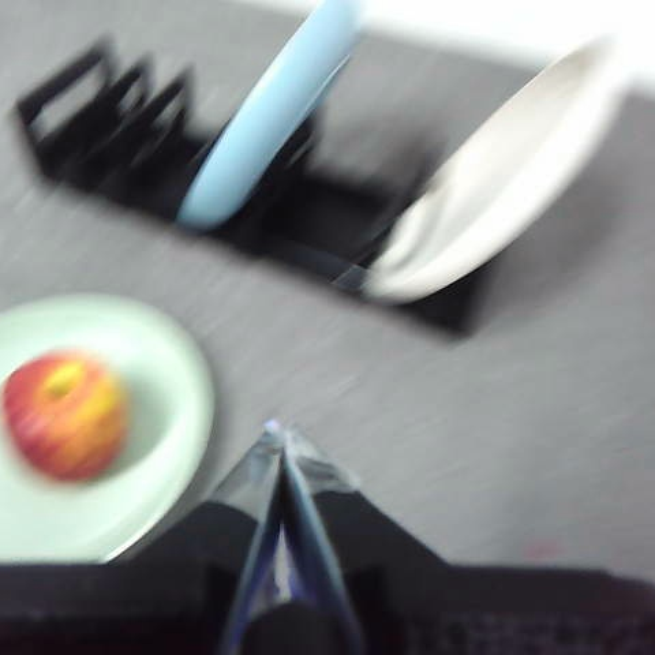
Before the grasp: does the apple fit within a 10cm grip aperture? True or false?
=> true
